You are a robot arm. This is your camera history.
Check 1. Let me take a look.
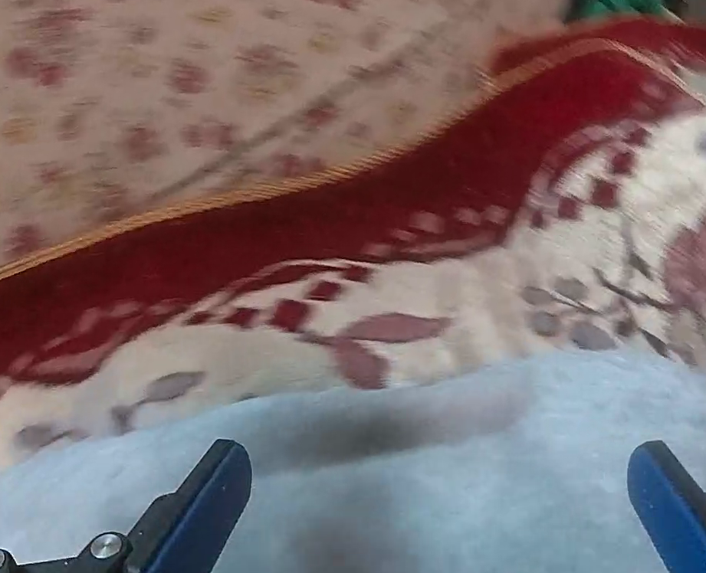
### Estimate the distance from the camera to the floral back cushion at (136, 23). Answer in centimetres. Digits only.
29.8

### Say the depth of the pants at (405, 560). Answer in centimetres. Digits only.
12.8

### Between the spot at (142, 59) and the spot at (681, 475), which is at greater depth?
spot at (142, 59)

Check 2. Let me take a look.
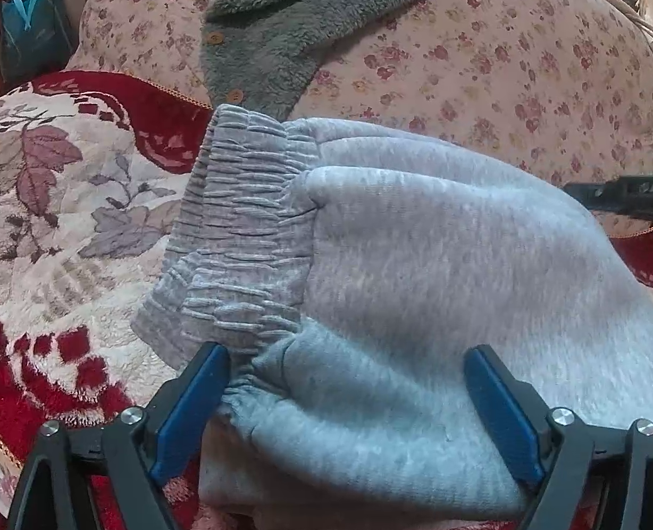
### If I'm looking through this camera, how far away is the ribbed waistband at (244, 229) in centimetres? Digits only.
12.5

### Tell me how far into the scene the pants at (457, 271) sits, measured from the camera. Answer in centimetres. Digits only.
11.6

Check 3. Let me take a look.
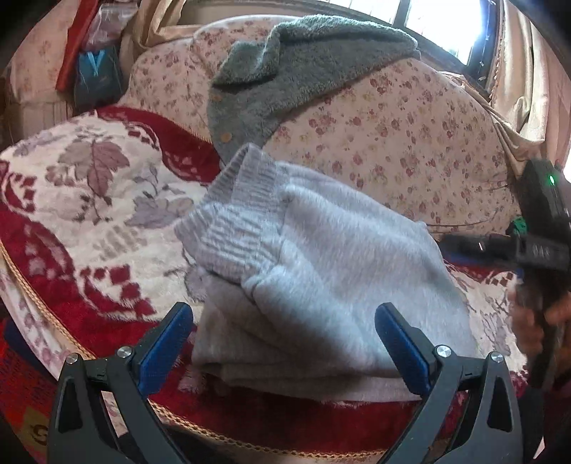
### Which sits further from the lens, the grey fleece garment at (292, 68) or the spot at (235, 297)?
grey fleece garment at (292, 68)

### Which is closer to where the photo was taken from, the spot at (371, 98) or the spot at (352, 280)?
spot at (352, 280)

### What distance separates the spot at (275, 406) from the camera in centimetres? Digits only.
14.9

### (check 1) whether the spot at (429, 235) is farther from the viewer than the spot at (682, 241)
yep

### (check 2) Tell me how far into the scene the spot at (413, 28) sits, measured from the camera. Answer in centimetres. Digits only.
40.6

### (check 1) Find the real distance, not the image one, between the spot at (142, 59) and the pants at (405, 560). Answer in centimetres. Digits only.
36.2

